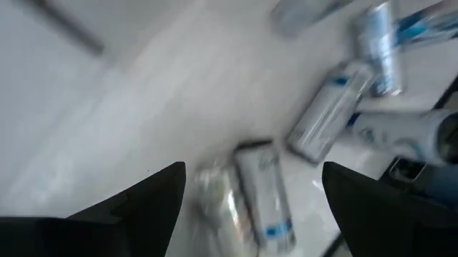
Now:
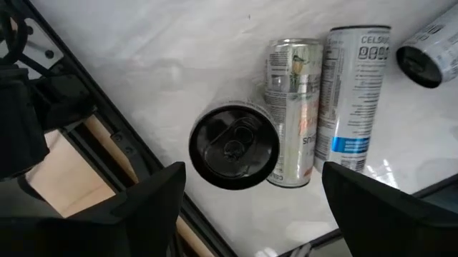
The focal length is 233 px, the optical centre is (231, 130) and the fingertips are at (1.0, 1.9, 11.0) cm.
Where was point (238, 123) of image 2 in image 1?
out of view
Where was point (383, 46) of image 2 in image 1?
[273, 158]
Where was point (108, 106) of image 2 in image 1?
out of view
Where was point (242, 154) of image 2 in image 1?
out of view
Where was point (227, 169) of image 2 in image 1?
out of view
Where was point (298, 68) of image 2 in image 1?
[221, 193]
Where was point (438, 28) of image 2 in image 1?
[302, 132]
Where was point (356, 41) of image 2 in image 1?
[254, 162]
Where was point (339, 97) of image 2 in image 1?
[258, 200]
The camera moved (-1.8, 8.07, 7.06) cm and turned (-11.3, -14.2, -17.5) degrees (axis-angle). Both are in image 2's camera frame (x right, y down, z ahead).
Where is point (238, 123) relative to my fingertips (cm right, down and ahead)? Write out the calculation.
Same point in image 1: out of view, so can't triangulate
Depth ~ 13.1 cm
Right of the camera = (x - centre x) * depth / focal length = (238 - 231) * 13.1 / 233 = 0.4 cm
Down from the camera = (y - centre y) * depth / focal length = (123 - 130) * 13.1 / 233 = -0.4 cm
Offset = (right, down, depth) - fingertips = (0.4, -0.4, 13.1) - (1.0, 1.9, 11.0) = (-0.6, -2.3, 2.1) cm
Is that point where the fingertips would close? no
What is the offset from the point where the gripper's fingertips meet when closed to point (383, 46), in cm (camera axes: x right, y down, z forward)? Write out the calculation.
Same point in image 1: (273, 158)
Lens distortion: small
Corrected for the turn = (273, 158) rotated by (11.3, 14.2, 17.5) degrees = (331, 134)
Parallax in y = 134 - 46 = 88 px
Pixels from centre = 134 - 130 = 4 px
Depth = (focal length * move down - pixels from centre * move ahead) / parallax = (233 * 8.07 - 4 * 7.06) / 88 = (1880.31 - 28.24) / 88 = 1852.07 / 88 = 21.0 cm
Right of the camera ~ 14.0 cm
Down from the camera ~ -7.8 cm
Offset = (right, down, depth) - fingertips = (14.0, -7.8, 21.0) - (1.0, 1.9, 11.0) = (13.0, -9.7, 10.0) cm
Is that point where the fingertips would close? no
